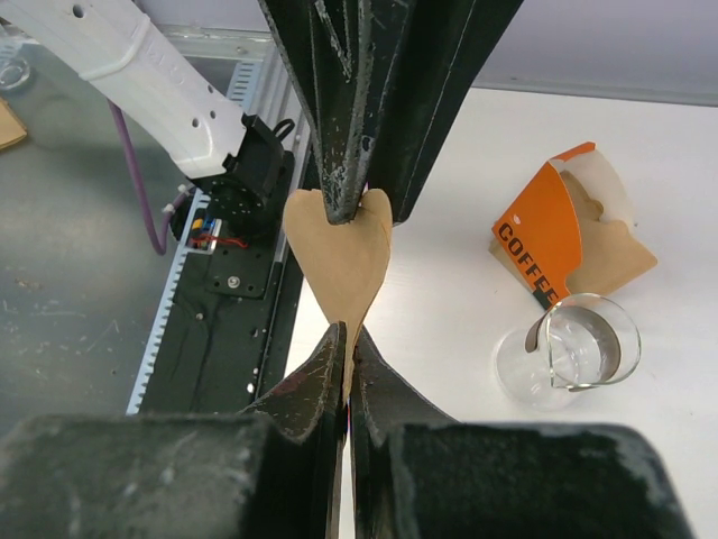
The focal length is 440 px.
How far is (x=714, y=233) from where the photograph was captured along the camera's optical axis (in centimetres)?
50.9

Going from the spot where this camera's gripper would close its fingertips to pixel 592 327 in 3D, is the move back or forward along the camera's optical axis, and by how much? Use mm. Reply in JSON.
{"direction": "forward", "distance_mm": 224}

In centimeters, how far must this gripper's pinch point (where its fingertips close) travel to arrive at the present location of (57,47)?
29.8

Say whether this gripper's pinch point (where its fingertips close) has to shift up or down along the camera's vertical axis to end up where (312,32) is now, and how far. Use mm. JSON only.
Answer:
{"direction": "up", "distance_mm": 82}

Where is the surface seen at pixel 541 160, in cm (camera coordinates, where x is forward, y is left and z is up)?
(55.5, -23.1, 14.3)

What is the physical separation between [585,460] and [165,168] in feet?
2.03

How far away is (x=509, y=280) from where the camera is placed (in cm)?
49.7

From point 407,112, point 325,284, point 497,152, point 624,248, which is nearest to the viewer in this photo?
point 407,112

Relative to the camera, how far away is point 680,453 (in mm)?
425

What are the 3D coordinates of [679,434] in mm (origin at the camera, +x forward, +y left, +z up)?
(432, -318, -160)

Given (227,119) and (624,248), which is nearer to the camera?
(227,119)

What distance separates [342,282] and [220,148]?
0.922ft

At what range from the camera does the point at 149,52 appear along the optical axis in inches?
12.36

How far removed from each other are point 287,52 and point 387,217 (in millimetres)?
53

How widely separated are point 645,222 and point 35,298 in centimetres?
72.4

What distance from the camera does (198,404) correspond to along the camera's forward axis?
1.496 feet

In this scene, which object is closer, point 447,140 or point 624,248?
point 624,248

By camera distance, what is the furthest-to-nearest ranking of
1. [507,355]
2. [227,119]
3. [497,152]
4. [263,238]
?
[497,152] > [263,238] > [507,355] > [227,119]

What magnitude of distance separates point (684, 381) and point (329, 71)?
51.2cm

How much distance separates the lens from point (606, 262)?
1.396 ft

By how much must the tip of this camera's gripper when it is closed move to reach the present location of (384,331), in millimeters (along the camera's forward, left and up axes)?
(332, -31, -44)

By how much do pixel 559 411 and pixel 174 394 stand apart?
398 millimetres

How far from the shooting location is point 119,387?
1.529 feet

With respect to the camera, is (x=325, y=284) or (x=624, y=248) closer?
(x=325, y=284)

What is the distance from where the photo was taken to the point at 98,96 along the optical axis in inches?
24.29

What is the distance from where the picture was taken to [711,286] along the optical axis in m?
0.49

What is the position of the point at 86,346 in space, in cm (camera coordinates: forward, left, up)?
(48.4, 30.2, -8.1)
